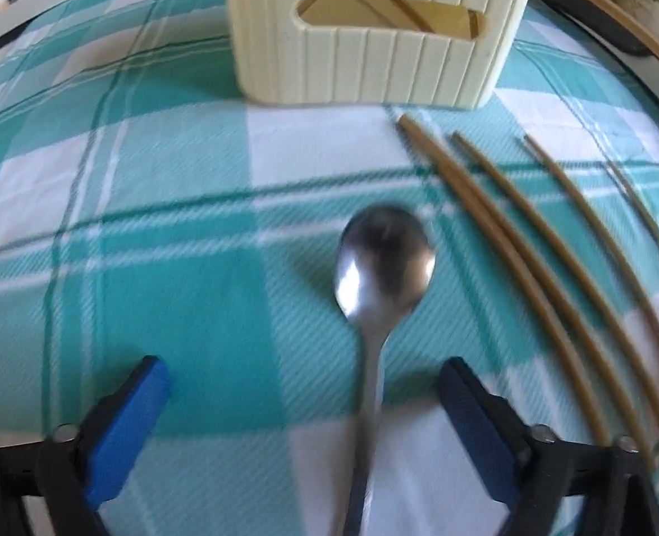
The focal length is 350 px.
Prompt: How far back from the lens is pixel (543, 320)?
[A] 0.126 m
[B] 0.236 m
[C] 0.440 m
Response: [A] 0.126 m

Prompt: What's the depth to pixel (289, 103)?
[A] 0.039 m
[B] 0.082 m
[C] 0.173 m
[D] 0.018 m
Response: [C] 0.173 m

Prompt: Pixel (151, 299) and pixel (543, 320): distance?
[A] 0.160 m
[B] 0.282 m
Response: [A] 0.160 m

